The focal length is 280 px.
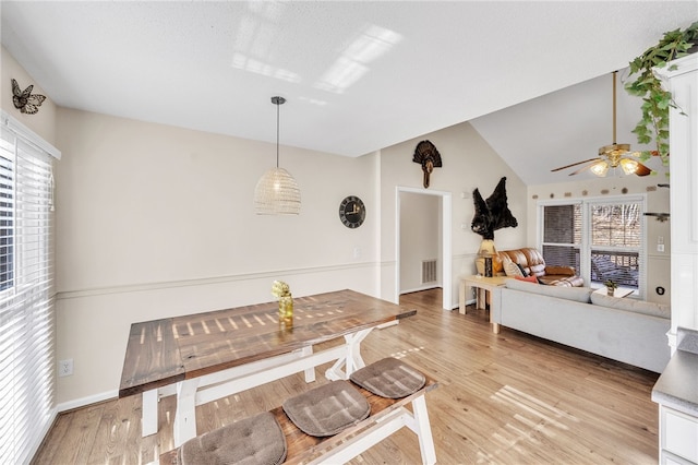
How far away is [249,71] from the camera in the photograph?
5.57 ft

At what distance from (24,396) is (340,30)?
9.01 ft

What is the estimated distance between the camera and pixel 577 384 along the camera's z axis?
2.45 meters

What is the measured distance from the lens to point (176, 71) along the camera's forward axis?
1.68 m

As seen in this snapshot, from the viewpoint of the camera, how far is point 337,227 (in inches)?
143

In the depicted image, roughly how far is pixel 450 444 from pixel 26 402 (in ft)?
8.65

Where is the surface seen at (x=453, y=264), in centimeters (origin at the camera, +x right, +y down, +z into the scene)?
(177, 55, 470)

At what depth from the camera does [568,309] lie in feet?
9.63

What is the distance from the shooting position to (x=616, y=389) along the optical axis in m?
2.38

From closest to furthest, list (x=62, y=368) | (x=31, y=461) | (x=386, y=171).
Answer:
(x=31, y=461) < (x=62, y=368) < (x=386, y=171)

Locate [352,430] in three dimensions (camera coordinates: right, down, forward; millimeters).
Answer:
(18, 916, 1279)

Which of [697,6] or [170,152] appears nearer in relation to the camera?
[697,6]

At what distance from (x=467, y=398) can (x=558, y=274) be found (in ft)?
14.6

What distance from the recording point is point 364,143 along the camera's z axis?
123 inches

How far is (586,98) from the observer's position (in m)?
3.69

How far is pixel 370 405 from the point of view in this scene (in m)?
1.43

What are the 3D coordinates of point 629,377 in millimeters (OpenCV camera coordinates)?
(2605, 1341, 2564)

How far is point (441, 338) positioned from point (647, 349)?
184cm

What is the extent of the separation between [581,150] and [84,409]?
6917mm

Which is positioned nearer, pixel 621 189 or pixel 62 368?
pixel 62 368

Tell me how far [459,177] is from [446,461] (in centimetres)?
414

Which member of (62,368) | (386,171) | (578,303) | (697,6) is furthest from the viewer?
(386,171)

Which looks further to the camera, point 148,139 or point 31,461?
point 148,139
